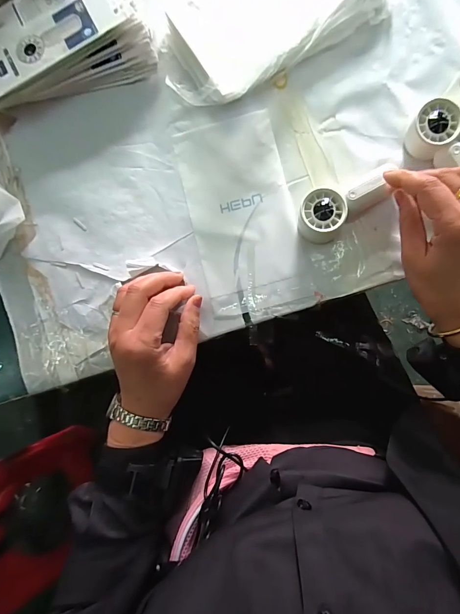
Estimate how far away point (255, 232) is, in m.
0.360
